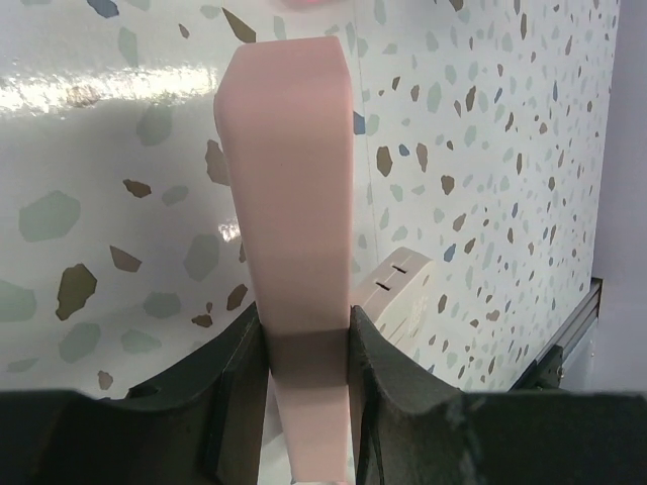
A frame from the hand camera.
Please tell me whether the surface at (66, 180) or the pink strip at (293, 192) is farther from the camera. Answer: The surface at (66, 180)
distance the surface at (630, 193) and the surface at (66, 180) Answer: 714 millimeters
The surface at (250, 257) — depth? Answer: 96 millimeters
